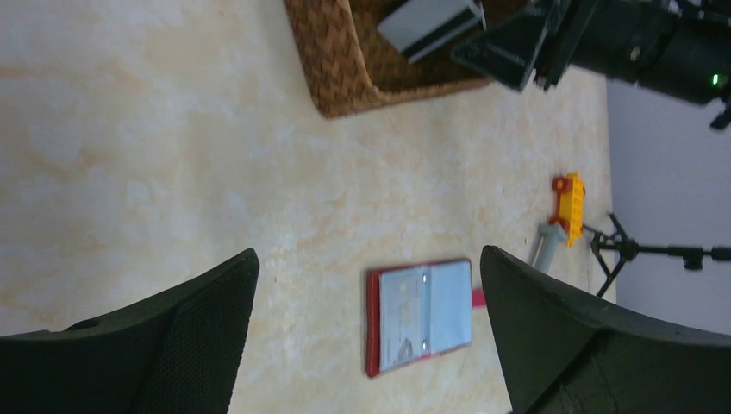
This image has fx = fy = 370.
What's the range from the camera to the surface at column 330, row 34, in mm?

Approx. 282 millimeters.

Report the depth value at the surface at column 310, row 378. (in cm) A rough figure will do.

Approx. 32 centimeters.

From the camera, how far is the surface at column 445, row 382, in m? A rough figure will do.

Approx. 0.43 meters.

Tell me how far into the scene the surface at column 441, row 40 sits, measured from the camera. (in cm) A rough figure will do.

Approx. 37 centimeters.

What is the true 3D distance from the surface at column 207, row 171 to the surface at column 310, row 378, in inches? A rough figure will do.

Approx. 8 inches.

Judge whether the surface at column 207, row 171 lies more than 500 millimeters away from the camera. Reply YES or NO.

NO.

